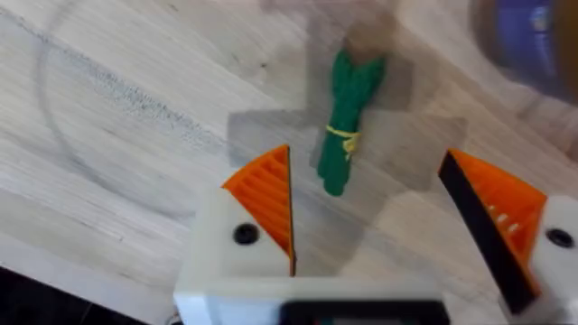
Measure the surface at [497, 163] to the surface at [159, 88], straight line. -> Approximately 27 centimetres
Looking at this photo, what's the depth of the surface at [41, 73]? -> Approximately 24 centimetres
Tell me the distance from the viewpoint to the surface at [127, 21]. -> Approximately 23 centimetres
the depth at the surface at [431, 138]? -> Approximately 26 centimetres
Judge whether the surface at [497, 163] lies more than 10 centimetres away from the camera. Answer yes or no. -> Yes
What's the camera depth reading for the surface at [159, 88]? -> Approximately 24 centimetres
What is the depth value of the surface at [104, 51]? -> Approximately 24 centimetres
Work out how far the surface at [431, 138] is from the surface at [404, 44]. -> Approximately 7 centimetres
